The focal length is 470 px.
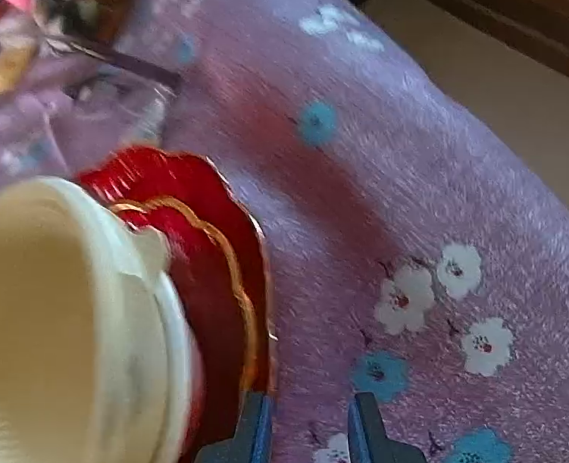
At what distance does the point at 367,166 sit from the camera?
193mm

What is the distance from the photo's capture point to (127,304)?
0.424 ft

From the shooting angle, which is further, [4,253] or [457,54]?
[457,54]

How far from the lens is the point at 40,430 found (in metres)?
0.166

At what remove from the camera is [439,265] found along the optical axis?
0.166 m

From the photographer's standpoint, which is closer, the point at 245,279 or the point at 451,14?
the point at 245,279

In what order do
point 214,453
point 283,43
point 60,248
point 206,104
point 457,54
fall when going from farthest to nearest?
point 457,54, point 206,104, point 283,43, point 60,248, point 214,453

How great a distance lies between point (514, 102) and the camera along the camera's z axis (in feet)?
3.094

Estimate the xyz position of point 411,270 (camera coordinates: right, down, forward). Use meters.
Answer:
(0.048, 0.014, 0.171)

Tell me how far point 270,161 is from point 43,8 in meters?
0.388

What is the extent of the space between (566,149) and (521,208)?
2.866ft

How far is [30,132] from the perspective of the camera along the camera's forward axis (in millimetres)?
401

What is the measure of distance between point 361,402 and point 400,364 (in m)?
0.064

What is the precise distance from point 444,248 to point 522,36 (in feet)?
3.345

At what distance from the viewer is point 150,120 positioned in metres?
0.282

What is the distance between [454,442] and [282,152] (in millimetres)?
150

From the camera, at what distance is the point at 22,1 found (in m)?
0.461

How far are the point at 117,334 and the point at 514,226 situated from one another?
141mm

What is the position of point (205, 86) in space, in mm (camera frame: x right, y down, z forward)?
(-49, -90, 276)

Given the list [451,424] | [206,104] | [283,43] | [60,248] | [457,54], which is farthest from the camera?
[457,54]

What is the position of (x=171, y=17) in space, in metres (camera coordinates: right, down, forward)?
(-0.086, -0.164, 0.322)

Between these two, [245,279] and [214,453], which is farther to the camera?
[245,279]

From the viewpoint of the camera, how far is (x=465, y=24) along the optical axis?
1.068m
